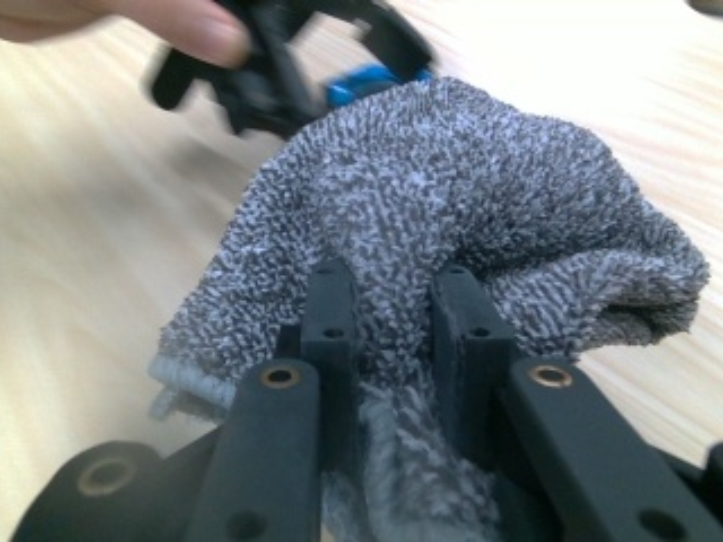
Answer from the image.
Input: What distance separates the surface at [199, 109] from the camera (meters)? Roughly is fine. Tell me briefly.
Output: 0.32 metres.
Input: Tell me: the surface at [647, 25] or the surface at [227, 362], which is nearer the camera? Tell me briefly.
Output: Should be the surface at [227, 362].
Input: Please give distance of the surface at [227, 362] from the surface at [199, 109]. I need it in meters. Roughly is fine. Tell me briefly.
Output: Roughly 0.27 metres.
